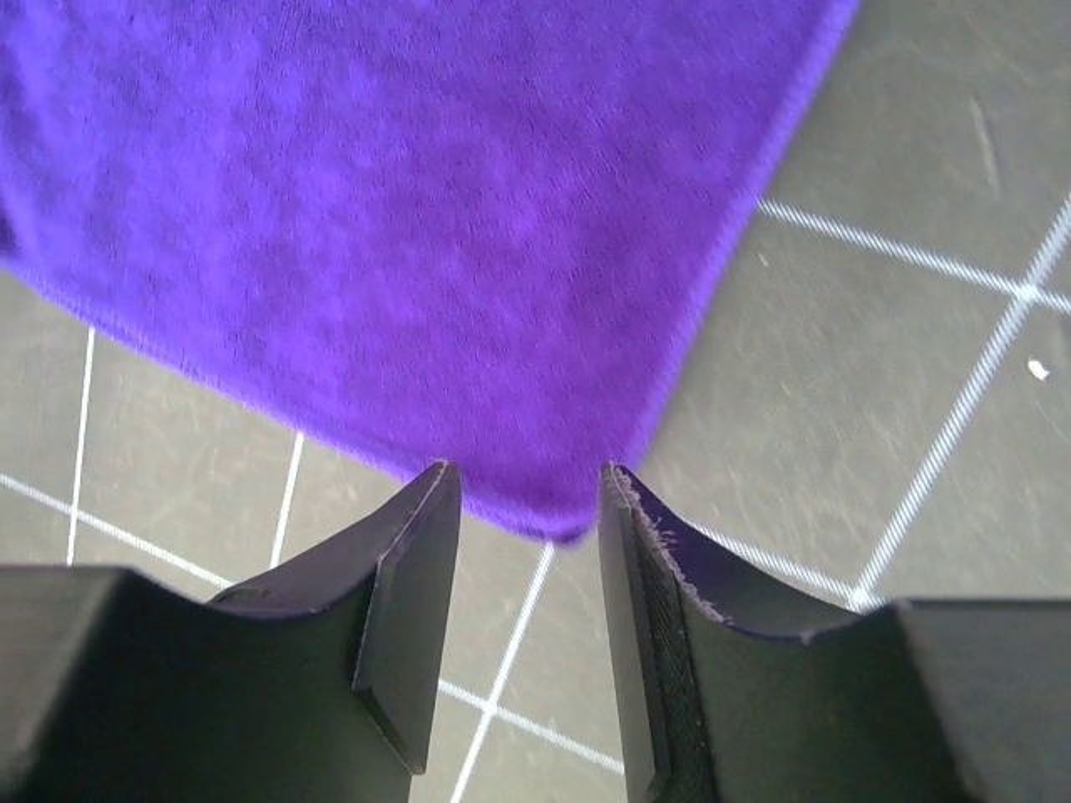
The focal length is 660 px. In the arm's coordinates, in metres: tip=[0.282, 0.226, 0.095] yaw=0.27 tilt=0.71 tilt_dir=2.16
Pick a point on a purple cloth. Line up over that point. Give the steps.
Purple cloth: pixel (425, 226)
Spot straight below the gripper: (589, 408)
Error right in the image ≈ -0.056 m
Error up in the image ≈ 0.060 m
Image right, in the arm's axes = (cos(yaw), sin(yaw)) = (cos(0.27), sin(0.27)) = (0.964, 0.267)
Image up, in the arm's axes = (-sin(yaw), cos(yaw)) = (-0.267, 0.964)
Move = error right · image right + error up · image up = -0.056 · (0.964, 0.267) + 0.060 · (-0.267, 0.964) = (-0.070, 0.043) m
New position = tip + move = (0.282, 0.226) + (-0.070, 0.043) = (0.212, 0.269) m
Distance to move = √((-0.070)² + 0.043²) = 0.082 m
Lined up to begin with (within 0.02 m)? 0.082 ≥ 0.02, so no
